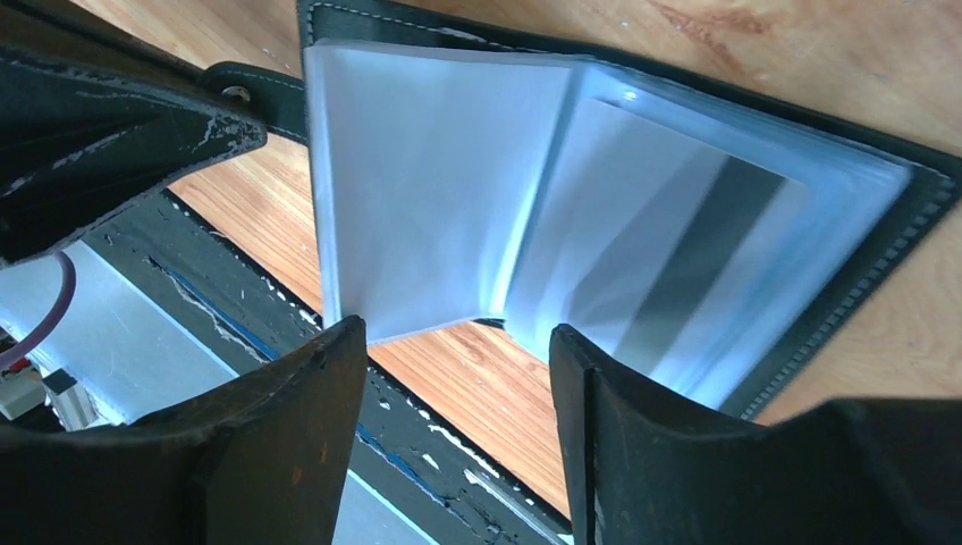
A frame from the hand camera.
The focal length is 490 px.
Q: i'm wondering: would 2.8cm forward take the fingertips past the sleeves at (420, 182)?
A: yes
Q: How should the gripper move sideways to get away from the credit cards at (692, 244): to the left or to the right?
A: left
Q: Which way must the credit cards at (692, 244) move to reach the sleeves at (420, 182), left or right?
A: left
